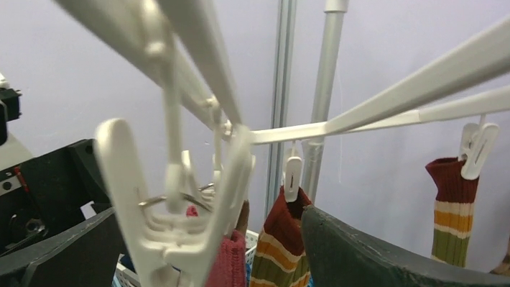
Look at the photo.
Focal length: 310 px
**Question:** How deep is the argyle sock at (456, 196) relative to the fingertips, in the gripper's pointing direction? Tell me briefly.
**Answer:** The argyle sock at (456, 196) is 3.0 cm ahead.

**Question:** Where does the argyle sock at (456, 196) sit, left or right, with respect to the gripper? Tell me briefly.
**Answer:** The answer is right.

